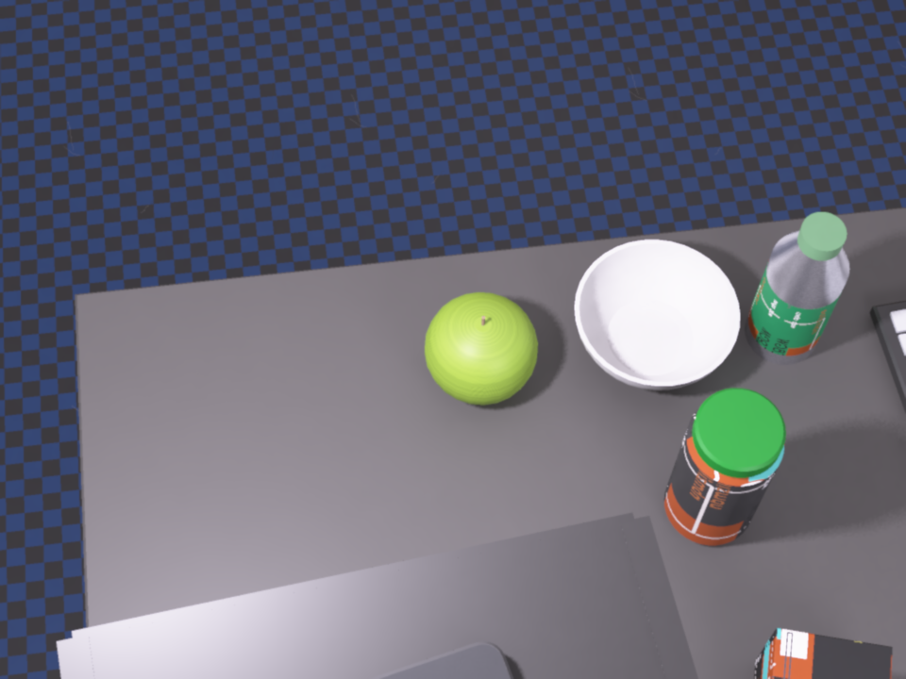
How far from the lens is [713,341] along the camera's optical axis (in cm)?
120.8

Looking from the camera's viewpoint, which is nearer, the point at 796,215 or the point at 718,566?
the point at 718,566

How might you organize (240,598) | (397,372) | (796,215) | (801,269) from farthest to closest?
1. (796,215)
2. (397,372)
3. (801,269)
4. (240,598)

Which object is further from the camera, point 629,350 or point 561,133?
point 561,133

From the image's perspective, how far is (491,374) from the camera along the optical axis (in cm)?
114.6

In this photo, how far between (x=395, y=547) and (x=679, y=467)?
8.02 inches

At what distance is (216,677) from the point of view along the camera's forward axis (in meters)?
0.76

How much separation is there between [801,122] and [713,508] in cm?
133.8

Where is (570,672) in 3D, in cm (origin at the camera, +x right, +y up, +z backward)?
(5.3, -15.2, -76.1)

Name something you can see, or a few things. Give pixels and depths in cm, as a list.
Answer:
- bottle [798,290]: 112.9 cm

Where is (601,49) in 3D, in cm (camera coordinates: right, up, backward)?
(21.1, 41.2, -237.5)

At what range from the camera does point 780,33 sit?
2.39 meters

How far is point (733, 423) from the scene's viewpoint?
1051 mm

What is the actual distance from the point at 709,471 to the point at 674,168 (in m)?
1.28

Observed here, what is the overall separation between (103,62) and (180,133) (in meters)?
0.17

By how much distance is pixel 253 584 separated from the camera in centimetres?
113.8

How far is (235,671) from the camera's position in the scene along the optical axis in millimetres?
759

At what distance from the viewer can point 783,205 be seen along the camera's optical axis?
2.26 metres
